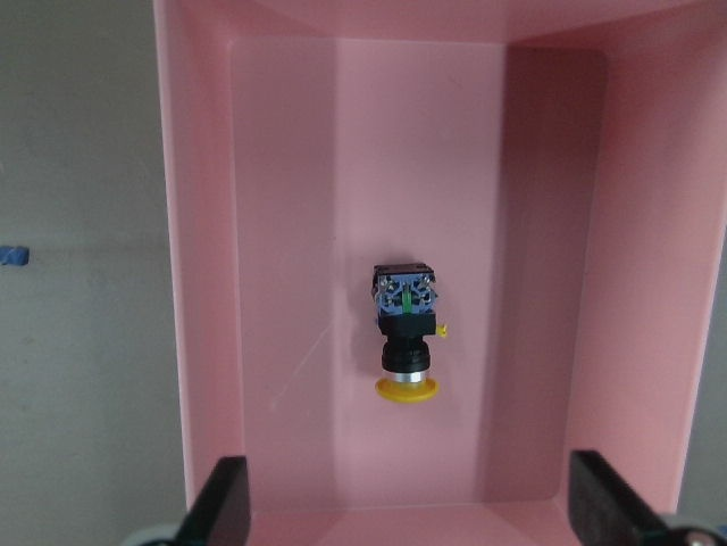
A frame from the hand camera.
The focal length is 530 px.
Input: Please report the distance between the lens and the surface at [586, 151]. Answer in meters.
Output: 0.316 meters
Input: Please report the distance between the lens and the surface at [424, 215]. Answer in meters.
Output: 0.317 meters
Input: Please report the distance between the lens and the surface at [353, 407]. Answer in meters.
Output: 0.339 meters
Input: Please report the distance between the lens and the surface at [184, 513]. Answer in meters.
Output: 0.349 meters
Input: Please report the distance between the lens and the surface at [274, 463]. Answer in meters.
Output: 0.343 meters
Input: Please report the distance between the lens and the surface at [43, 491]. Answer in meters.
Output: 0.339 meters
